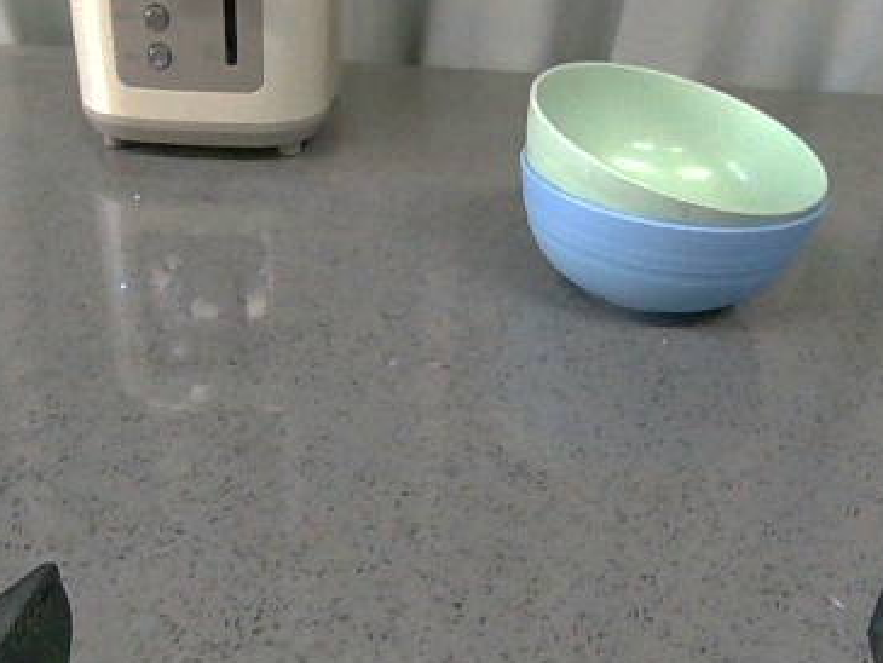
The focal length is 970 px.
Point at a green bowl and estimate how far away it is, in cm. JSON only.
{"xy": [649, 143], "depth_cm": 48.2}
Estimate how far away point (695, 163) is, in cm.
47.7
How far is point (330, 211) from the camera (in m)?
0.519
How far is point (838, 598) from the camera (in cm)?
28.3
